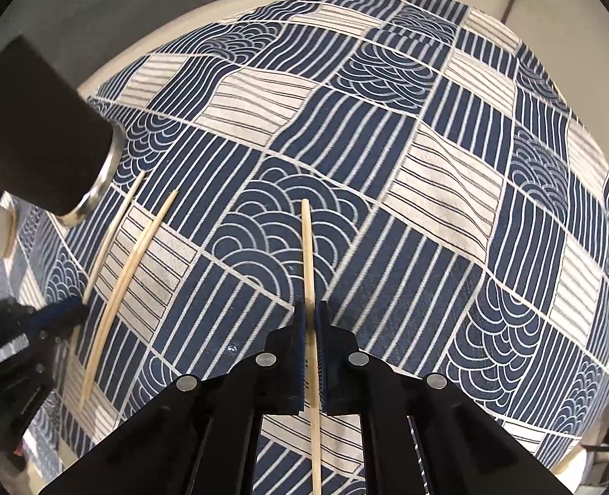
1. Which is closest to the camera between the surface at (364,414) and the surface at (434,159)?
the surface at (364,414)
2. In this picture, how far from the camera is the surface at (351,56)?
16.0 cm
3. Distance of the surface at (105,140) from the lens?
15.6 cm
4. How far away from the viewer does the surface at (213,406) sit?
6.3 cm
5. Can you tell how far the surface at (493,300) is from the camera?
11.1 cm
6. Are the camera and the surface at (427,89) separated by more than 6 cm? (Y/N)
Y
